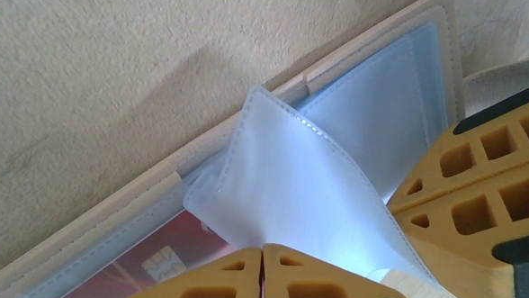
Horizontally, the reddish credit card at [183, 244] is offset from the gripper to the left.
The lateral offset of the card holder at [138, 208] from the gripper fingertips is 3 cm to the left.
